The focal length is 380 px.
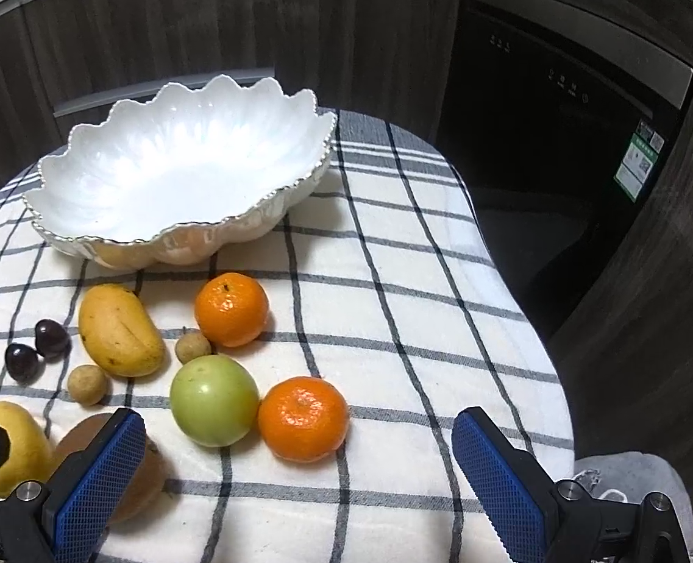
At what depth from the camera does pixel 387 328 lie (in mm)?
249

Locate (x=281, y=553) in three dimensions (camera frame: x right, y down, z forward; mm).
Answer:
(-28, 135, 149)

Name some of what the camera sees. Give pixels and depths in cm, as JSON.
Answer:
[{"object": "yellow lemon", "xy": [10, 446], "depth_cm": 10.7}, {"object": "green apple", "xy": [215, 398], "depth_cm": 16.5}, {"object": "black appliance", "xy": [555, 89], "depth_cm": 42.4}, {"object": "white scalloped bowl", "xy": [61, 242], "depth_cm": 20.5}, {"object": "mango", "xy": [119, 330], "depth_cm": 19.5}, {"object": "brown kiwi", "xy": [144, 482], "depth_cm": 13.4}]

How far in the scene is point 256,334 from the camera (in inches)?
8.77

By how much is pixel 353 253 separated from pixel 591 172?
0.35 meters

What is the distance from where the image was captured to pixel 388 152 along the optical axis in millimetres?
406

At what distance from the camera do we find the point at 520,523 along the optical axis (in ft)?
0.22

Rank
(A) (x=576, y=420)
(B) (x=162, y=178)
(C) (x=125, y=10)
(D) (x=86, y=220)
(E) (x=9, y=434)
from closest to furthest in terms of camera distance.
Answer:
(E) (x=9, y=434) → (D) (x=86, y=220) → (B) (x=162, y=178) → (A) (x=576, y=420) → (C) (x=125, y=10)

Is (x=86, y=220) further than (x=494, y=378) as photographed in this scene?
Yes

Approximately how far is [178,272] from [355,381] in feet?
0.52

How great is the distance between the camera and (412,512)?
170 mm

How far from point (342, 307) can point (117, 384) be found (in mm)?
161

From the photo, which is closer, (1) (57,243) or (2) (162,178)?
(1) (57,243)

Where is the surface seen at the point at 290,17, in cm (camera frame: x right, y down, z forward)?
(-9.9, -57.2, 65.7)

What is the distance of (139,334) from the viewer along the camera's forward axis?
0.20m

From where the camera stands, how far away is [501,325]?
0.847 ft

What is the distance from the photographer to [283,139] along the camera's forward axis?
1.175 feet

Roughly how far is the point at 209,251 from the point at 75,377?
0.12m
